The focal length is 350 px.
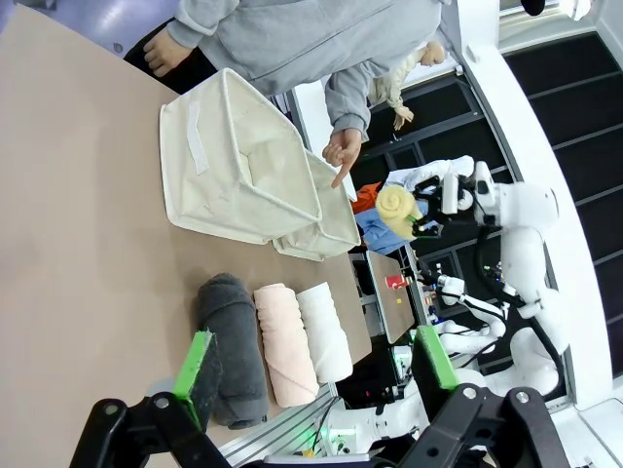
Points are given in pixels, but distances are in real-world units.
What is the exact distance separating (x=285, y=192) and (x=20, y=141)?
521mm

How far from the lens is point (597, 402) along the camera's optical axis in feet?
8.879

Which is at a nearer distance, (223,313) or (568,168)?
(223,313)

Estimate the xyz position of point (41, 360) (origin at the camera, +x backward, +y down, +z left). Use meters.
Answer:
(-0.243, 0.111, 0.248)

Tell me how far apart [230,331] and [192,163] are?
0.783ft

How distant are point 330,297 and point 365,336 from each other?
0.485 m

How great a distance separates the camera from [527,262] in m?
0.623

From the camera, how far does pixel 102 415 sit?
82 mm

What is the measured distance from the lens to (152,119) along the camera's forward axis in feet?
1.644

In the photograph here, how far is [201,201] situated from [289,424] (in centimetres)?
62.7

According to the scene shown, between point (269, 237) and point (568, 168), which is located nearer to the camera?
point (269, 237)

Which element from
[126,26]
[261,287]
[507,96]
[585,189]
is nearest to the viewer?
[261,287]

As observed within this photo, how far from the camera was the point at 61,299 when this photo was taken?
0.287m

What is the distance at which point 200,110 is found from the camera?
1.586 feet

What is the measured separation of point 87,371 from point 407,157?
408.3cm

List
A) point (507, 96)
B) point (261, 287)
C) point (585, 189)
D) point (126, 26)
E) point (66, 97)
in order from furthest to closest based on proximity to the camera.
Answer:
point (507, 96) → point (585, 189) → point (126, 26) → point (261, 287) → point (66, 97)

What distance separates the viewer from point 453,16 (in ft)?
9.893

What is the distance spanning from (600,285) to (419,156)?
2.622 m

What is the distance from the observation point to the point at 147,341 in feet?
1.230

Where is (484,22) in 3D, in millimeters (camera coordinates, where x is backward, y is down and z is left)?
(-3043, -2380, -1907)

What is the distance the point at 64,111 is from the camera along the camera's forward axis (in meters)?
0.340

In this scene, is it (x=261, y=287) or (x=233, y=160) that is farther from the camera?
(x=261, y=287)

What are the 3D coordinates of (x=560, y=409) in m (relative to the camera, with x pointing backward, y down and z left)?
(-2.973, 1.932, -2.841)
